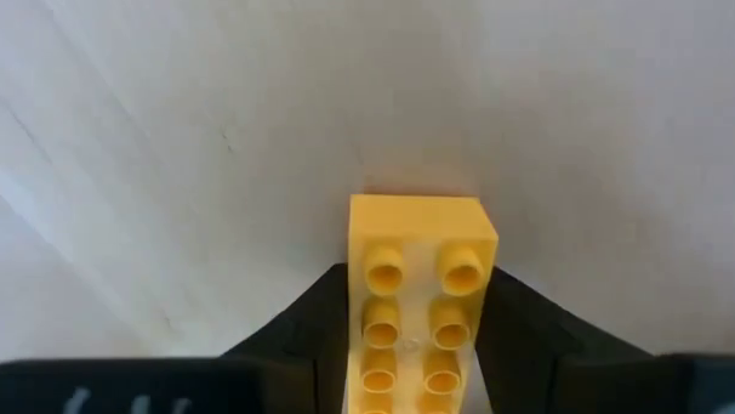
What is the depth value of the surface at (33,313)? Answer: It's roughly 11.9 centimeters from the lens.
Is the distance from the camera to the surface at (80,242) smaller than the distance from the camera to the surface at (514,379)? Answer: No
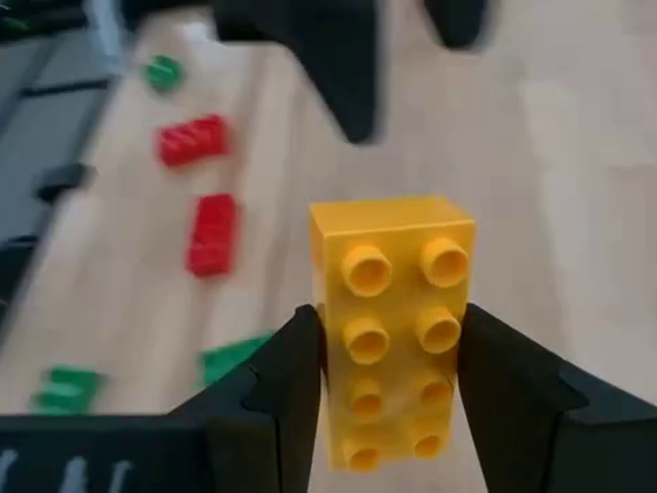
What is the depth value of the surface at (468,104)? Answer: It's roughly 35.9 centimeters from the lens.
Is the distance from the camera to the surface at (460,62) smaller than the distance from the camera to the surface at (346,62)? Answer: No
